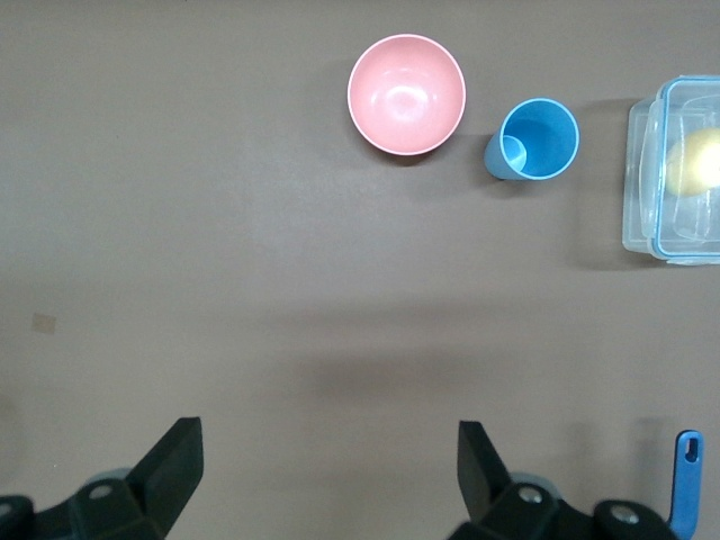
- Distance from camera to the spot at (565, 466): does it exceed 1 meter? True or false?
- False.
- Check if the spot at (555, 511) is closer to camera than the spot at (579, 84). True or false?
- True.
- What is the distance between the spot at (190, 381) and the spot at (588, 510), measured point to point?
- 0.569 meters.
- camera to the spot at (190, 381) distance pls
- 0.570 meters.
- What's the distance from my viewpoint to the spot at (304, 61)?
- 0.540 meters.
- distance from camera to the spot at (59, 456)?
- 0.575 meters.
